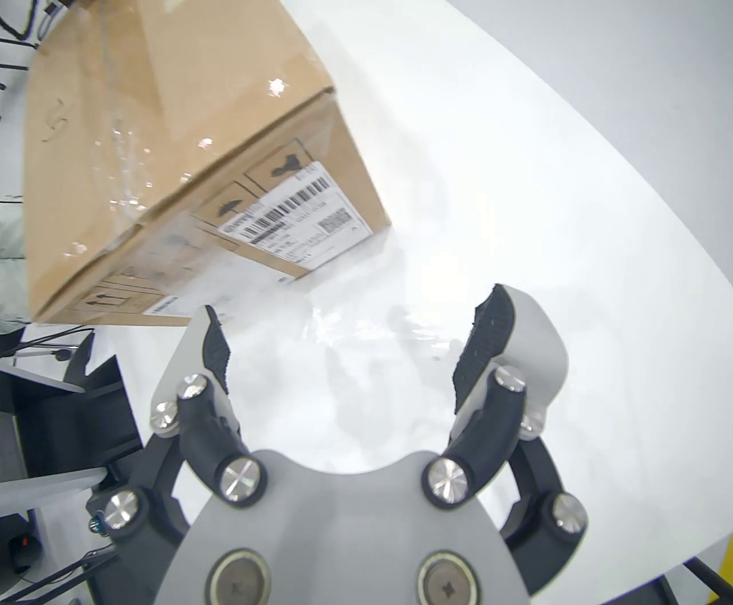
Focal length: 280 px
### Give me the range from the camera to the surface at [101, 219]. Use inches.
Close to 5.7 in.

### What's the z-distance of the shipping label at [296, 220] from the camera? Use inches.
Close to 7.4 in.

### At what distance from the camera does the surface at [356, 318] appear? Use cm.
Looks like 26.4 cm.

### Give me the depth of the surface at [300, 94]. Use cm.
I'd estimate 11.6 cm.

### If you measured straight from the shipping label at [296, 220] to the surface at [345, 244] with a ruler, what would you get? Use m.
About 0.070 m, straight-line.

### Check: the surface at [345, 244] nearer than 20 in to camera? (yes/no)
Yes

